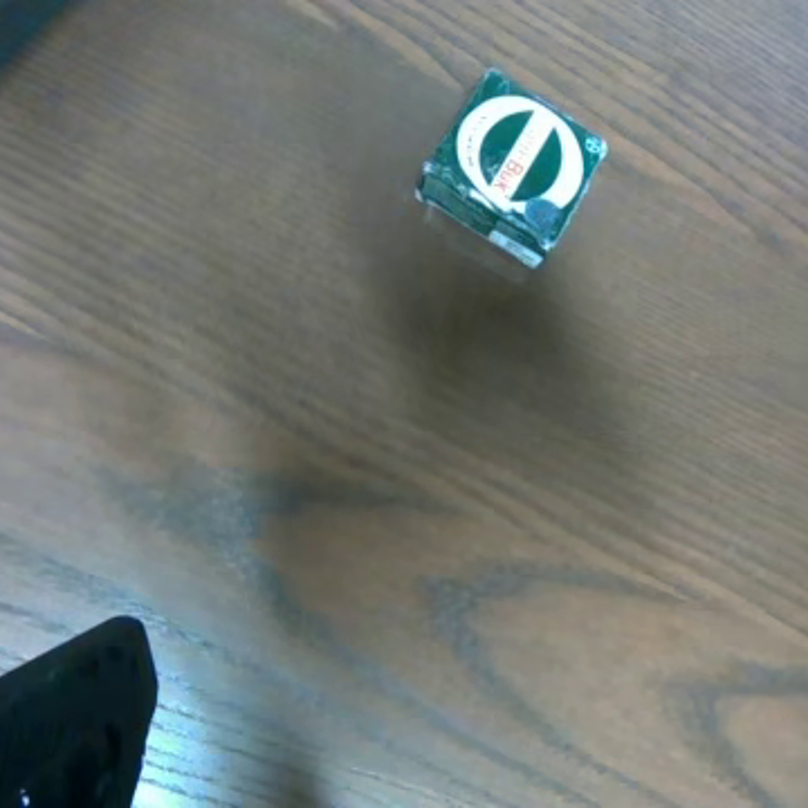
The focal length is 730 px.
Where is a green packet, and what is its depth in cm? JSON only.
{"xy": [510, 167], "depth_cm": 30.0}
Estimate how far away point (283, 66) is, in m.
0.309
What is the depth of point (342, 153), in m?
0.307
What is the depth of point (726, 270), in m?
0.349
